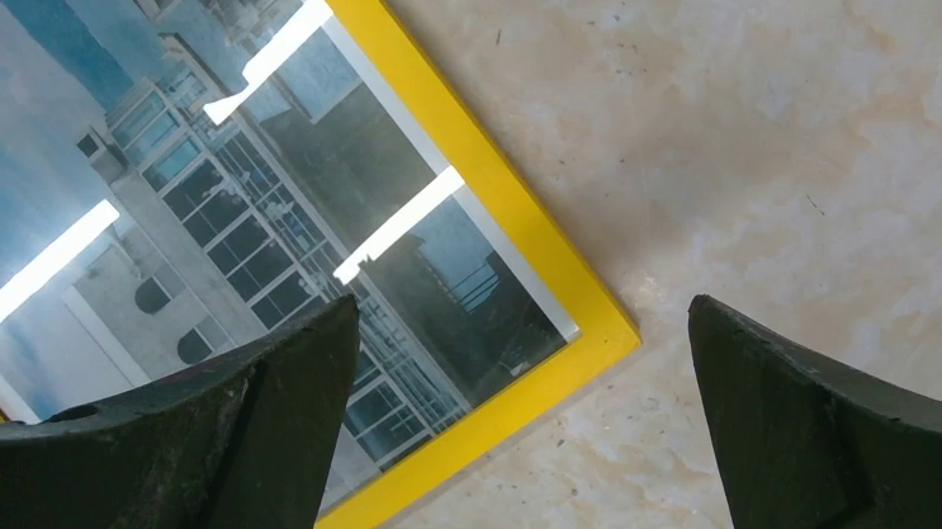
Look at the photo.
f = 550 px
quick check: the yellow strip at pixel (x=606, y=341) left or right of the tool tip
Right
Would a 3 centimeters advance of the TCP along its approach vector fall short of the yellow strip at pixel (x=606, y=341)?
Yes
